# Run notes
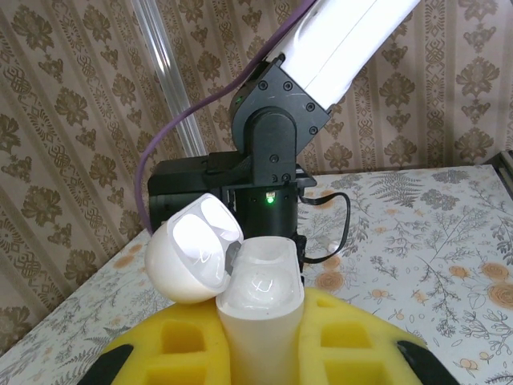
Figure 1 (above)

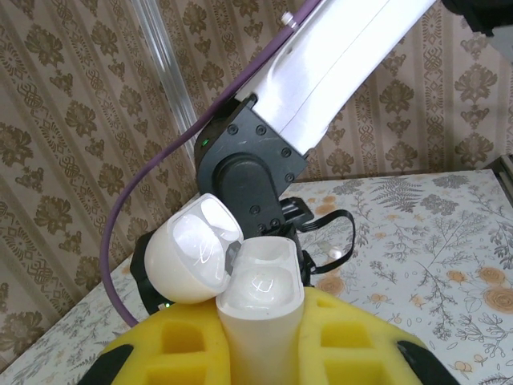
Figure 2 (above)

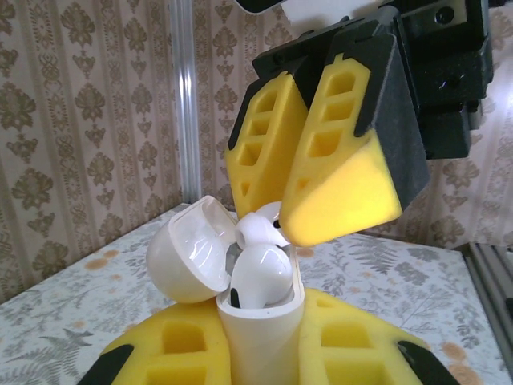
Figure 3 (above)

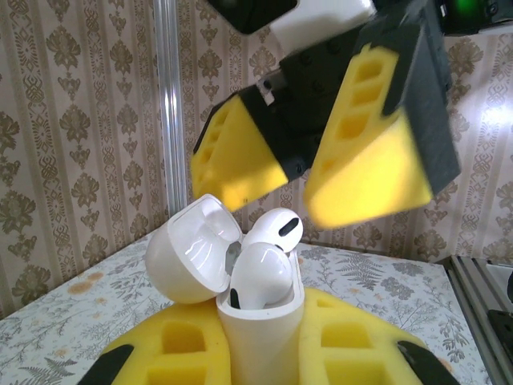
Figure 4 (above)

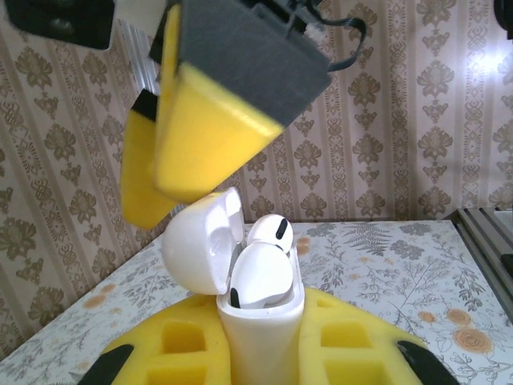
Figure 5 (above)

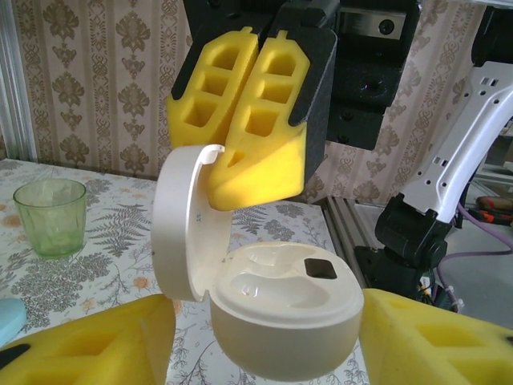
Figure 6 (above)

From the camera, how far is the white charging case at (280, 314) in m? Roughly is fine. 0.08 m
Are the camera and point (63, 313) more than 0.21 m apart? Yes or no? yes
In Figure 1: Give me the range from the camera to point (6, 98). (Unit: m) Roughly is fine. 0.50 m
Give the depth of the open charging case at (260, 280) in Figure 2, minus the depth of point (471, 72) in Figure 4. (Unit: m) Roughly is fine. -0.55 m
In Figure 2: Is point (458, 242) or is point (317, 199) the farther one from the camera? point (317, 199)
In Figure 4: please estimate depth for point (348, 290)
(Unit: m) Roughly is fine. 0.58 m
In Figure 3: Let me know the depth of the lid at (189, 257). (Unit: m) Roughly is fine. 0.07 m
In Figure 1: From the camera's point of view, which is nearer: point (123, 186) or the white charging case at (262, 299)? the white charging case at (262, 299)
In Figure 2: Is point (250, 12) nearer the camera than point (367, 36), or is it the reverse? point (367, 36)
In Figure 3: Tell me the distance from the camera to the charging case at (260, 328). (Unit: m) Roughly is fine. 0.06 m
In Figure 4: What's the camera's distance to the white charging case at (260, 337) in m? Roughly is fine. 0.07 m
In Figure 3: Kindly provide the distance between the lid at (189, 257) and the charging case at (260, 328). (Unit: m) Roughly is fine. 0.02 m
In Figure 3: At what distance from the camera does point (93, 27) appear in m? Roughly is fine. 0.59 m
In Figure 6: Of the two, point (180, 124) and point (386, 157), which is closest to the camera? point (180, 124)
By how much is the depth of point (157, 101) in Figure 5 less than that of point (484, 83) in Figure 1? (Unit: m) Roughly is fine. 0.42 m
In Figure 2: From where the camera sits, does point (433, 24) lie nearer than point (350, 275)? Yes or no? no
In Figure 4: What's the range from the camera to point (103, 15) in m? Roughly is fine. 0.64 m
